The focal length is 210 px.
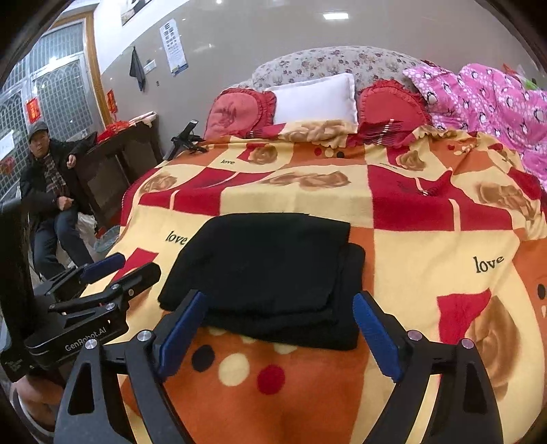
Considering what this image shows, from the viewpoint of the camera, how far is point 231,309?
179mm

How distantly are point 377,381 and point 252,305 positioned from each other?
137 mm

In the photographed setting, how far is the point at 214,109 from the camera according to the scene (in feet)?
2.814

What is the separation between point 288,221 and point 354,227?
10.2cm

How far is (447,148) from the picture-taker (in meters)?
0.507

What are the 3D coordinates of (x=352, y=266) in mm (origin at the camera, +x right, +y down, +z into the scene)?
(77, 35, 202)

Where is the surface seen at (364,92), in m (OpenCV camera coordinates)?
(0.342, -0.549, 0.632)

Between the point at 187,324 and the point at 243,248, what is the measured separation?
149 mm

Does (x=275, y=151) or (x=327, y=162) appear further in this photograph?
(x=275, y=151)

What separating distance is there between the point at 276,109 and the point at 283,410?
34.70 inches

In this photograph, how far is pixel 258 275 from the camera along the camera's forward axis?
205 mm

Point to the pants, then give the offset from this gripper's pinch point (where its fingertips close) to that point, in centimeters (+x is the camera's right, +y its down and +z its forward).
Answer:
[270,273], offset (-0.7, 0.3, 7.4)

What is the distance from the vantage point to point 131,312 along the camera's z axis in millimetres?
237

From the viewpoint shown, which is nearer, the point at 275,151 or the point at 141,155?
the point at 275,151

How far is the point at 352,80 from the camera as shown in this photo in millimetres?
626

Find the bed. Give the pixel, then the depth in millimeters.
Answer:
(427, 239), 229 millimeters

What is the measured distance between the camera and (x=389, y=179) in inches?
15.29

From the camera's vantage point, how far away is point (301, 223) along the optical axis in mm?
226

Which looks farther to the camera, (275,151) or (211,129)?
(211,129)
